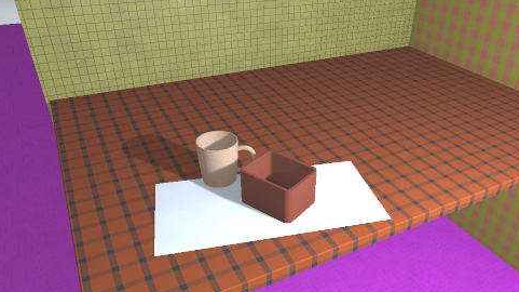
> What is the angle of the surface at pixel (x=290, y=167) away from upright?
around 1°
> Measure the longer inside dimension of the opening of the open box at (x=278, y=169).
around 11 centimeters
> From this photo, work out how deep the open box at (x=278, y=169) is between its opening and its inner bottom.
around 7 centimeters
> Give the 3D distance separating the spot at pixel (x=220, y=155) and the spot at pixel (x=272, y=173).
around 12 centimeters
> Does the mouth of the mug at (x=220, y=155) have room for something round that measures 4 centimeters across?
yes
